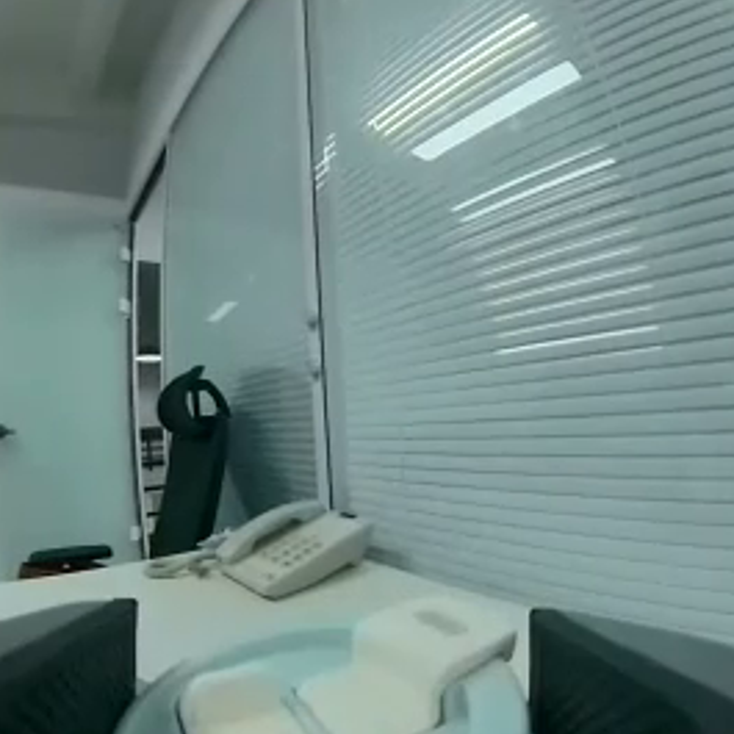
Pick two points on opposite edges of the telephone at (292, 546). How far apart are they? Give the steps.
True size: about 20.9 cm
Opposite edges: (230, 578), (349, 518)
Size in the image = sqrt((349 - 230)^2 + (578 - 518)^2) = 133 px
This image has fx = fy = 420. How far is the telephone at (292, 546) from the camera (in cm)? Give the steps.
Depth = focal length * true size / size in the image = 420 * 20.9 / 133 = 66.0 cm
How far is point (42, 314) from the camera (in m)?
2.163
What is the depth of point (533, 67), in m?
0.424
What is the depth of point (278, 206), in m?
0.928
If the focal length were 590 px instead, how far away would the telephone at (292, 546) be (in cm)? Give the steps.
Depth = focal length * true size / size in the image = 590 * 20.9 / 133 = 92.7 cm
